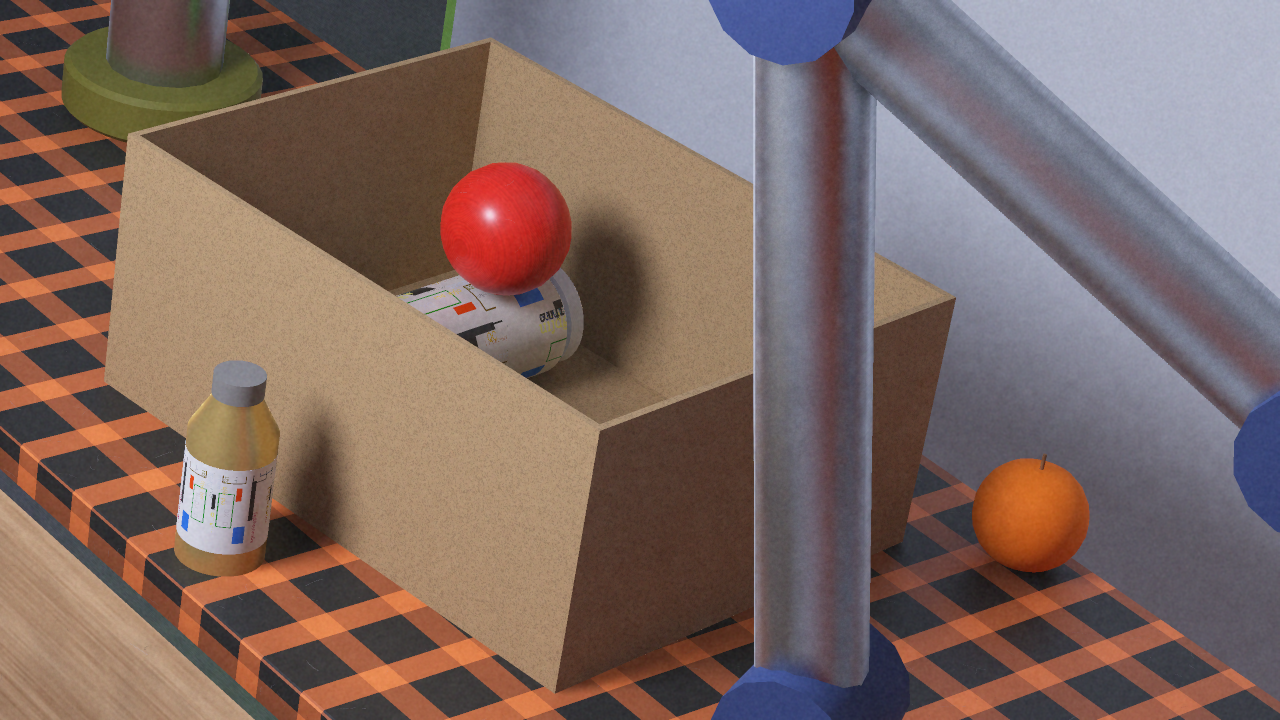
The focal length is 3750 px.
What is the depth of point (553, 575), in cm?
205.7
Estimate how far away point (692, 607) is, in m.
2.145
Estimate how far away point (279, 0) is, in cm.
488.4
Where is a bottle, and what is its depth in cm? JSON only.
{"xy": [228, 475], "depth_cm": 210.2}
